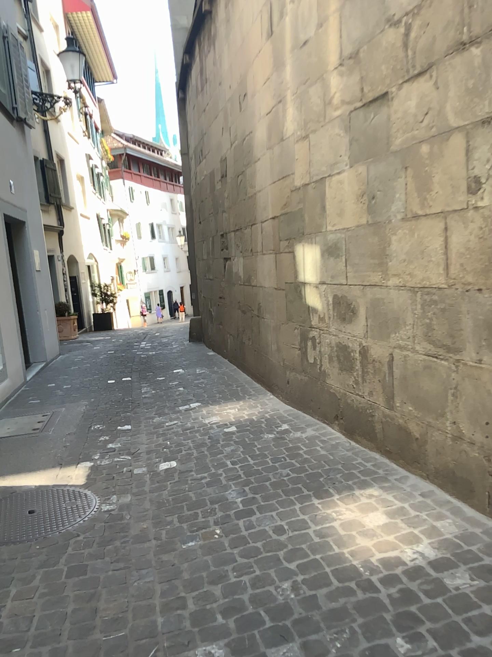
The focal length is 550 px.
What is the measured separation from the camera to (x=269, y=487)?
3004mm

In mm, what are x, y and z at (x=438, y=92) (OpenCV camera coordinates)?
(872, -1067, 2494)

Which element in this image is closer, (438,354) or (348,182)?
(438,354)

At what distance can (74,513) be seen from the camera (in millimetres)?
2963

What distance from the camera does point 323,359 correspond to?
3895mm

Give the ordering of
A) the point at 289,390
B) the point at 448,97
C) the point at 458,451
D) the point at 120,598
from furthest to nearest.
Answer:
the point at 289,390 → the point at 458,451 → the point at 448,97 → the point at 120,598

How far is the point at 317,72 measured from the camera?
142 inches

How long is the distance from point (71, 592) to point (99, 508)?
30.3 inches

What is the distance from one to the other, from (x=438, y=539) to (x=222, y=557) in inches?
36.3

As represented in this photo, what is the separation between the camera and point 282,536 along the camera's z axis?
248 centimetres

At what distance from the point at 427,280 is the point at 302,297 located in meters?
1.50

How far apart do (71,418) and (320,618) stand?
346 cm

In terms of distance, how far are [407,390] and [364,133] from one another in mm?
1464

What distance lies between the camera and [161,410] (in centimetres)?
488

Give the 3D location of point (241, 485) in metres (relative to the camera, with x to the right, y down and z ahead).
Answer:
(-0.03, 0.89, 3.09)

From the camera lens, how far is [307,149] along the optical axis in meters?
3.82

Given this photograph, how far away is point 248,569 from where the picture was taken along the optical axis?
2.26m

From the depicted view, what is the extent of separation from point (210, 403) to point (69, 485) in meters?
1.78

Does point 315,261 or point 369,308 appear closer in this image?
point 369,308

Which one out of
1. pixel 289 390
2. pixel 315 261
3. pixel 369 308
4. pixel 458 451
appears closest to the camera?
pixel 458 451

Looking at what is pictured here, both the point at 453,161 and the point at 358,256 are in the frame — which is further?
the point at 358,256

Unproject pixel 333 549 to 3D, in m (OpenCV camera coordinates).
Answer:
(0.37, 0.94, 2.32)

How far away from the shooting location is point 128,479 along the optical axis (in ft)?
11.1
